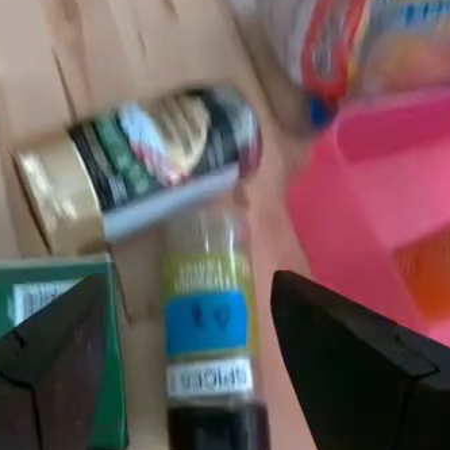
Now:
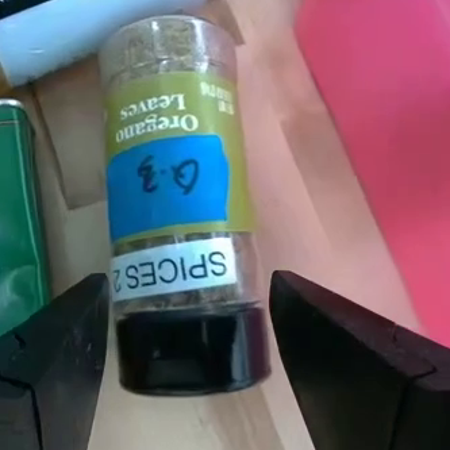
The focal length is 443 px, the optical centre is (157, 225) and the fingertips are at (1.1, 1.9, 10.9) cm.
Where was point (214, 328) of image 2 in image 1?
[236, 419]
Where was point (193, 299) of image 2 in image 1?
[225, 399]
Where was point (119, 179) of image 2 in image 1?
[177, 314]
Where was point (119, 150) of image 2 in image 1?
[177, 295]
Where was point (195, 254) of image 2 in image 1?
[227, 369]
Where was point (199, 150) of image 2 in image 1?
[230, 300]
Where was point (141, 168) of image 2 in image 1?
[193, 309]
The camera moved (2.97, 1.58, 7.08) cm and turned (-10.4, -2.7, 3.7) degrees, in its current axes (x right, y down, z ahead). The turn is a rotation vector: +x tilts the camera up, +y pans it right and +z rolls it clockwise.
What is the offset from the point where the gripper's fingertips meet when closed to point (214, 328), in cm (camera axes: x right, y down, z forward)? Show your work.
Same point in image 1: (236, 419)
Lens distortion: small
Without the rotation = (236, 419) rotated by (10.4, 2.7, -3.7) degrees = (262, 325)
Parallax in x = 262 - 214 = 48 px
Pixels from centre = 262 - 157 = 105 px
Depth = (focal length · move right - pixels from centre · move ahead) / parallax = (443 · 2.97 - 105 · 7.08) / 48 = (1315.71 - 743.4) / 48 = 572.31 / 48 = 11.9 cm
Right of the camera = (x - centre x) · depth / focal length = (214 - 157) · 11.9 / 443 = 1.5 cm
Down from the camera = (y - centre y) · depth / focal length = (328 - 225) · 11.9 / 443 = 2.8 cm
From the fingertips = (right, down, depth) - fingertips = (1.5, 2.8, 11.9) - (1.1, 1.9, 10.9) = (0.4, 0.9, 1.0) cm
Would the fingertips close on that exact spot? maybe
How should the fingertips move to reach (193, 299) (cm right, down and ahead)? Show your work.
Same point in image 1: (225, 399)
Lens distortion: small
Without the rotation = (225, 399) rotated by (10.4, 2.7, -3.7) degrees = (251, 307)
Parallax in x = 251 - 193 = 58 px
Pixels from centre = 251 - 157 = 94 px
Depth = (focal length · move right - pixels from centre · move ahead) / parallax = (443 · 2.97 - 94 · 7.08) / 58 = (1315.71 - 665.52) / 58 = 650.19 / 58 = 11.2 cm
Right of the camera = (x - centre x) · depth / focal length = (193 - 157) · 11.2 / 443 = 0.9 cm
Down from the camera = (y - centre y) · depth / focal length = (299 - 225) · 11.2 / 443 = 1.9 cm
From the fingertips = (right, down, depth) - fingertips = (0.9, 1.9, 11.2) - (1.1, 1.9, 10.9) = (-0.2, 0.0, 0.3) cm
Would the fingertips close on that exact spot? yes
